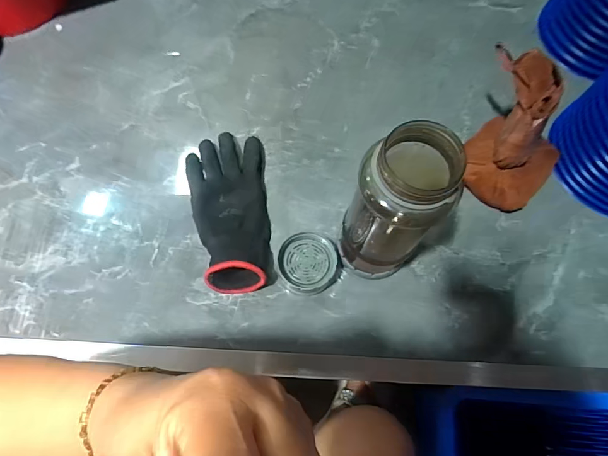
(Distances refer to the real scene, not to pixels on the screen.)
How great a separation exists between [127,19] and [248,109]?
0.236 meters

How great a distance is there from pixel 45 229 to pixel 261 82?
32.5 cm

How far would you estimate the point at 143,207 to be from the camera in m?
0.472

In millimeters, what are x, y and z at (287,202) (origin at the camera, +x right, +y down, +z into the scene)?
(-20, -31, 483)

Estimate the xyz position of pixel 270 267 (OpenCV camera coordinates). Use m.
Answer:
(-0.038, 0.045, 0.447)

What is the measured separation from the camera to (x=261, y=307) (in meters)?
0.435

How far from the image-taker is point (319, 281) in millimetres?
420

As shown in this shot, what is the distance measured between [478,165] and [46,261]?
51.1 cm

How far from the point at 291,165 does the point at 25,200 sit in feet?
1.056

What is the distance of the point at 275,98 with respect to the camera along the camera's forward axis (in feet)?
1.728

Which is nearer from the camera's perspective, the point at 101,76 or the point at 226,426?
the point at 226,426

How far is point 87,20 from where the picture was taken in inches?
22.16

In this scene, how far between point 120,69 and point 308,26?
270mm

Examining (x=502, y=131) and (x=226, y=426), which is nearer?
(x=226, y=426)

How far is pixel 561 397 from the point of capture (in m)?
0.419

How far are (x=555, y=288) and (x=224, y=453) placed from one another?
0.458 m

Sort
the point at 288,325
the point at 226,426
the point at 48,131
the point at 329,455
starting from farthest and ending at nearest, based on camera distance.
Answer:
the point at 48,131, the point at 288,325, the point at 329,455, the point at 226,426

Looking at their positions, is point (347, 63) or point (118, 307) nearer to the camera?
point (118, 307)

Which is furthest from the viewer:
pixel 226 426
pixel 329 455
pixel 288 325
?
pixel 288 325

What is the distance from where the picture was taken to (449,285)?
0.450 meters

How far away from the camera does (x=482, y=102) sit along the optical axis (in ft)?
1.734

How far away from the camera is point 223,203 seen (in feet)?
1.491

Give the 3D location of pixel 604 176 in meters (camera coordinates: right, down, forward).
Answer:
(0.343, -0.059, 0.447)
